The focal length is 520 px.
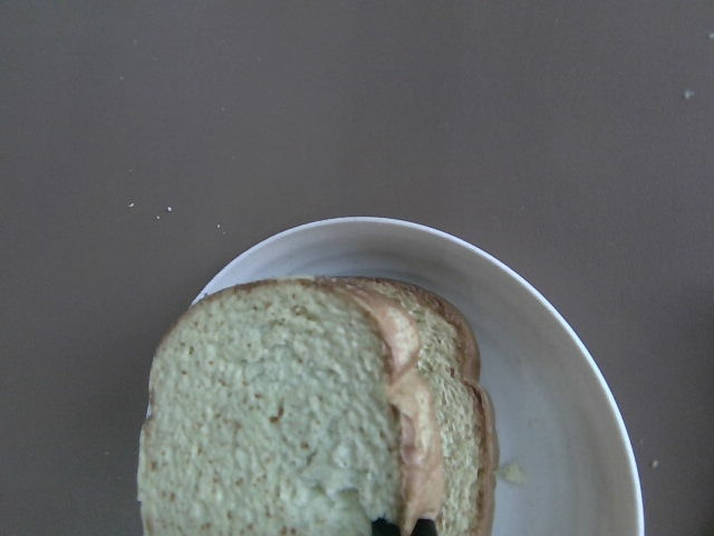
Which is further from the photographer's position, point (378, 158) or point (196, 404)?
point (378, 158)

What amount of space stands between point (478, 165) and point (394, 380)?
0.344 feet

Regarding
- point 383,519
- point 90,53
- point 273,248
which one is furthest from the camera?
point 90,53

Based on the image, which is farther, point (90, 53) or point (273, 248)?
point (90, 53)

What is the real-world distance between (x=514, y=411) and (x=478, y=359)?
0.076 ft

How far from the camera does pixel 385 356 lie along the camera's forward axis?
5.91 inches

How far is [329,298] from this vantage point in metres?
0.163

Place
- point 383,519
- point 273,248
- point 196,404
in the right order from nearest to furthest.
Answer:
point 383,519
point 196,404
point 273,248

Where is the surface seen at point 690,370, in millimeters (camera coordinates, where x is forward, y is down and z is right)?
(175, 35, 113)

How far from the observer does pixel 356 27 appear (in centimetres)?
24.1

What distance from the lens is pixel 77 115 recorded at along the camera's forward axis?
31.2 centimetres

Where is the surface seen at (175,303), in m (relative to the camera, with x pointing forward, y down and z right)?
(0.268, 0.019, -0.095)

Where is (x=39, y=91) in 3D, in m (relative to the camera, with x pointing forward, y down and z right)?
(0.328, -0.112, -0.204)

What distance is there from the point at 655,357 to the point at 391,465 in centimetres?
10.4

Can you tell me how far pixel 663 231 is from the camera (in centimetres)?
18.3

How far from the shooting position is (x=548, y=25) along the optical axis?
8.09 inches

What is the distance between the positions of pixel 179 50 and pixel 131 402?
0.192m

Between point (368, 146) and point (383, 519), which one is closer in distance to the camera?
point (383, 519)

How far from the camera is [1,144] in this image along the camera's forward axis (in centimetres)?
33.9

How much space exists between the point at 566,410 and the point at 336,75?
0.174 meters

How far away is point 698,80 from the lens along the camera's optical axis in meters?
0.183

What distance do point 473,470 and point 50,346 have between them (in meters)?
0.254

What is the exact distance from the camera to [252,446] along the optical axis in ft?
0.546
